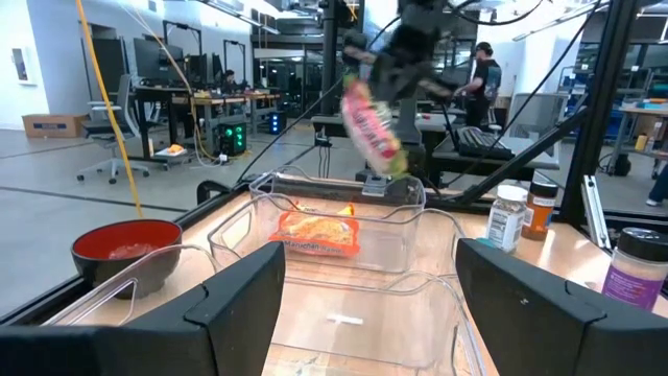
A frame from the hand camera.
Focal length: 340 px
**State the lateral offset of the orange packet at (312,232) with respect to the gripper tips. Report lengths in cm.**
For the orange packet at (312,232): 4.7 centimeters to the left.

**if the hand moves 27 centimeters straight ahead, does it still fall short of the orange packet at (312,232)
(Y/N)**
Y

